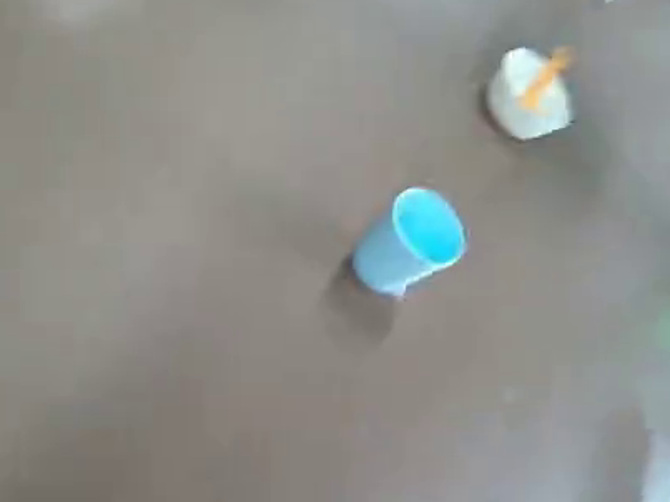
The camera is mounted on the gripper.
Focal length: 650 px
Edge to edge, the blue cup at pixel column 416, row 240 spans 7 cm.
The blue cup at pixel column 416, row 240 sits 60 cm from the camera.
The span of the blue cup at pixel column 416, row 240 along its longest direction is 11 cm.
